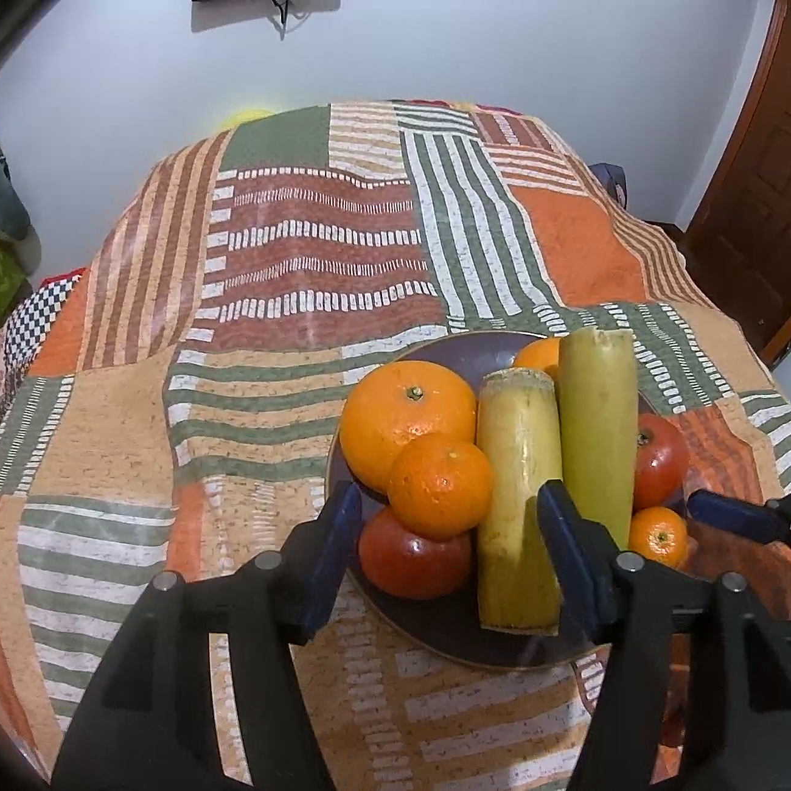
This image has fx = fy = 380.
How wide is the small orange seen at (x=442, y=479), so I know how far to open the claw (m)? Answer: 0.036 meters
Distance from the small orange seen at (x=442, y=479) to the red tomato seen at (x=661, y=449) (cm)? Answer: 10.9 centimeters
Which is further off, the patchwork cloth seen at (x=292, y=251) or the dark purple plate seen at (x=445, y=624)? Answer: the patchwork cloth
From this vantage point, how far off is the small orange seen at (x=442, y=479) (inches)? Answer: 4.7 inches
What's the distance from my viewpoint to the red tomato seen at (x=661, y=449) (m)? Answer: 0.156 meters
